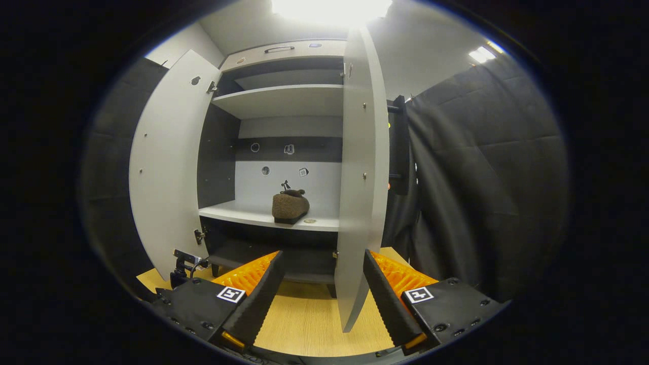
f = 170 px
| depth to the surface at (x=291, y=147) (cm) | 66 |
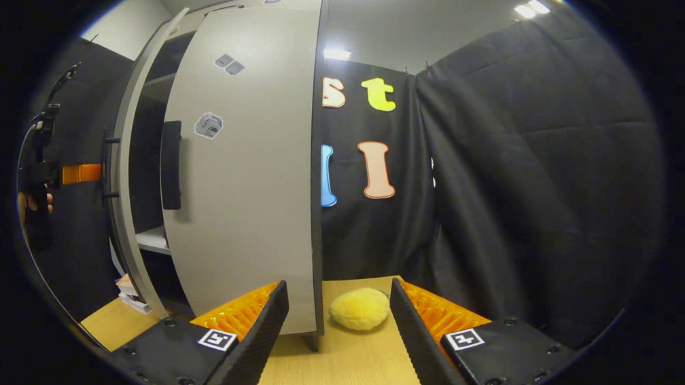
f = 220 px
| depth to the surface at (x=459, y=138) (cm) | 80 |
